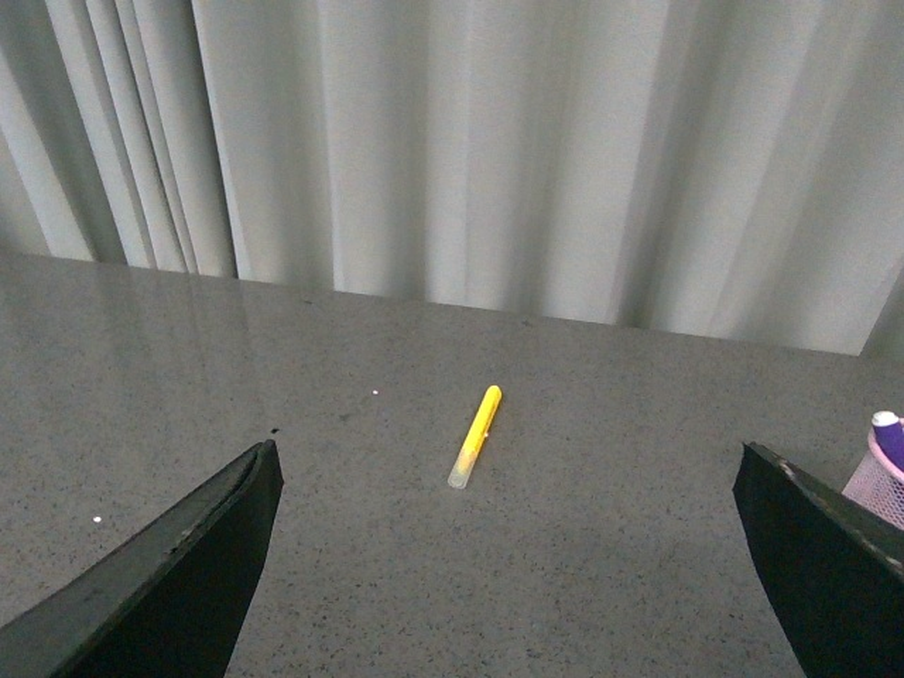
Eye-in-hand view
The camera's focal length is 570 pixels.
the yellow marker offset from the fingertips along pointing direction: 0.313 m
